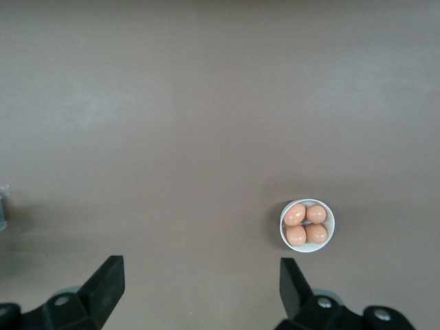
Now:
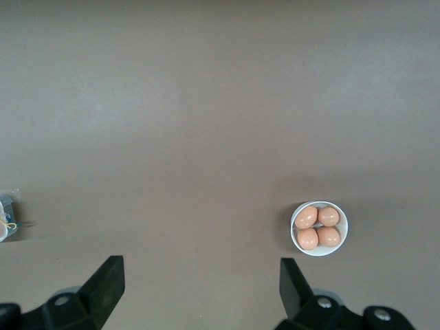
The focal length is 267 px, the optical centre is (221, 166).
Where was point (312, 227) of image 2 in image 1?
[300, 224]
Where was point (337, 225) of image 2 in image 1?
[324, 222]
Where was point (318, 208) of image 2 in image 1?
[306, 206]
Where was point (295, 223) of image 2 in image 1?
[284, 221]
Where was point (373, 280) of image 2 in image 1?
[359, 276]
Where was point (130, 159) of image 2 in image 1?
[123, 156]
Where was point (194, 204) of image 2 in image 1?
[186, 202]
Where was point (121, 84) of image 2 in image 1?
[115, 82]
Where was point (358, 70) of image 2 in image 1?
[345, 74]
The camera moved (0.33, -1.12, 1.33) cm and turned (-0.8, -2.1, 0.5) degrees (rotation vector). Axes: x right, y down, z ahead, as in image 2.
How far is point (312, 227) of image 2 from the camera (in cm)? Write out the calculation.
Match in image 1: (300, 224)
Lens distortion: small
Corrected for the turn = (300, 224) rotated by (0.8, 2.1, -0.5) degrees = (311, 220)
Shift in y = 220 − 227 = -7 px, too small to triangulate
Estimated depth ≈ 57.2 cm
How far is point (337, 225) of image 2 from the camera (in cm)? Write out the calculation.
Match in image 1: (324, 222)
Lens distortion: small
Corrected for the turn = (324, 222) rotated by (0.8, 2.1, -0.5) degrees = (336, 218)
Shift in y = 218 − 225 = -7 px, too small to triangulate
Estimated depth ≈ 56.0 cm
